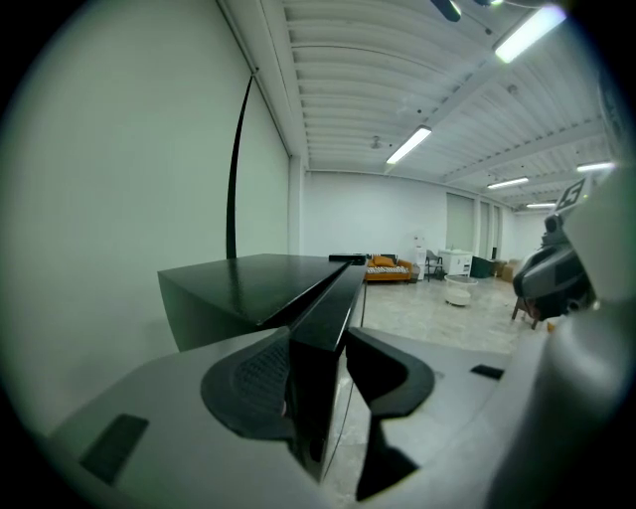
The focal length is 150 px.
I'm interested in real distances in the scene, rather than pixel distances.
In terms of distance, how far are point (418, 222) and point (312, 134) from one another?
11.397 feet

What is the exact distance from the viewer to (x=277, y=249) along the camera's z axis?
205.4 centimetres

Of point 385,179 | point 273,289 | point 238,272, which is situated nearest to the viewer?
point 273,289

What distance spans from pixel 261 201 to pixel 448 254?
472.3 cm

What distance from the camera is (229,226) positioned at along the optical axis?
92.7 centimetres

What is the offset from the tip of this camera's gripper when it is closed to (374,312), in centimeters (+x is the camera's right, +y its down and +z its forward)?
(86.2, 82.3, 201.0)

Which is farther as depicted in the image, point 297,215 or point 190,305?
point 297,215

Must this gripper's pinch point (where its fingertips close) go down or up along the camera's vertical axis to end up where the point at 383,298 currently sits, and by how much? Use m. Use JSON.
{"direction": "down", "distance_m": 0.757}

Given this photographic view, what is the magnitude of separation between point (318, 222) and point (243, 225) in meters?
2.79

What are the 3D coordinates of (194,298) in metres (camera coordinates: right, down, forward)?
(-0.150, 0.054, 0.150)

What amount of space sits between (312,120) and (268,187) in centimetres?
147.2

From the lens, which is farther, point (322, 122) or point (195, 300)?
point (322, 122)

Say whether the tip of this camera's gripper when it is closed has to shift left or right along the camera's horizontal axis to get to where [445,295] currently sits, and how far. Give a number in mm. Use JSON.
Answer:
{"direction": "right", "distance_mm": 2366}

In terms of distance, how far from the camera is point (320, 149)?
2830 mm

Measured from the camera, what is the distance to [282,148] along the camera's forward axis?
2.04 metres

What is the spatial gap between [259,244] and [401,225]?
12.223 feet

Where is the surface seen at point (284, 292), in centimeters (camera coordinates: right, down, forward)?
(-3.9, 4.6, 17.8)

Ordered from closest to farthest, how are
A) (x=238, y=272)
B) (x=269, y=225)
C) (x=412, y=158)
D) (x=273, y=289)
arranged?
(x=273, y=289) < (x=238, y=272) < (x=269, y=225) < (x=412, y=158)

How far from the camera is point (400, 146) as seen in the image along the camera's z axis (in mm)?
1897

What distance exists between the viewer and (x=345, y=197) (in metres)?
3.65

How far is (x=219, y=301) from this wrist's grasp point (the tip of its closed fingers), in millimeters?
118

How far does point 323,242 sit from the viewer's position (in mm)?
3807

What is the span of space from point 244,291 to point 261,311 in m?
0.06

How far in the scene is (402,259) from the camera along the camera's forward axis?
380.9 cm

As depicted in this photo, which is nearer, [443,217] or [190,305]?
[190,305]

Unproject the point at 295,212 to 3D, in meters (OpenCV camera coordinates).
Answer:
(-0.387, -0.785, 2.673)

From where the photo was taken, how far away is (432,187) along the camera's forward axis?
354.5 cm
